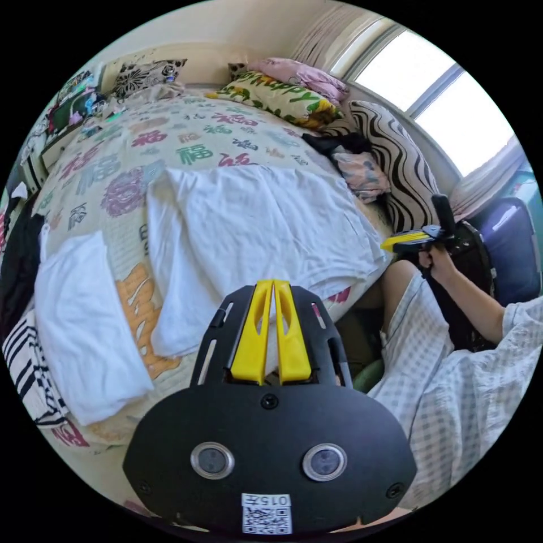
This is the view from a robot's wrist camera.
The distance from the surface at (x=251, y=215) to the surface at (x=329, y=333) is 27.7 cm.
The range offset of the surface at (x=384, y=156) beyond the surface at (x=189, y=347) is 30.6 cm.
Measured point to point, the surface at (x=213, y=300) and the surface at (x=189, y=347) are 7.6 cm apart.
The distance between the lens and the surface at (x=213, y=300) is 22.2 cm.
